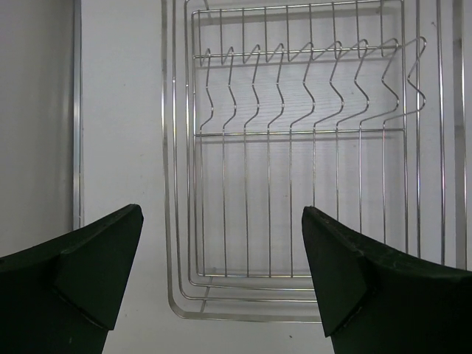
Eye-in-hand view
### tool tip to the dish rack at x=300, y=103, distance please
A: 30.2 centimetres
B: 63.5 centimetres
A: 30.2 centimetres

